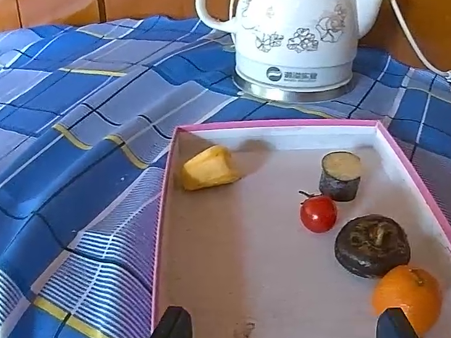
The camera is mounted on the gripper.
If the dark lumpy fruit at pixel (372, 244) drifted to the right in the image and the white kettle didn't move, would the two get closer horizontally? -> no
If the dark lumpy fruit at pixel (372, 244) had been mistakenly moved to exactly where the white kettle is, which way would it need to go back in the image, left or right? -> right
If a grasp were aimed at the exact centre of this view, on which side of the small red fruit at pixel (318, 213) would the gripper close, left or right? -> left
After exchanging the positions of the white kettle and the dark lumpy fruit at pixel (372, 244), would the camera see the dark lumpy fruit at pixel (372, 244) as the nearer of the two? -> no
